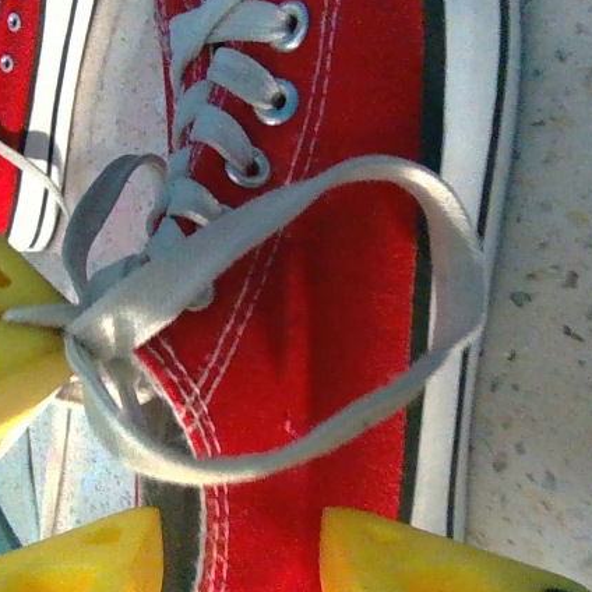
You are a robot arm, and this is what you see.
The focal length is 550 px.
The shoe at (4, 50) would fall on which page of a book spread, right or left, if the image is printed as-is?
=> Left.
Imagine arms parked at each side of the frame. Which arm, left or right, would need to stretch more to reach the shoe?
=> Right.
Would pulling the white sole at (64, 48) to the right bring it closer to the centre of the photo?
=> Yes.
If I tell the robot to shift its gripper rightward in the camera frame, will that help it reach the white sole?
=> No.
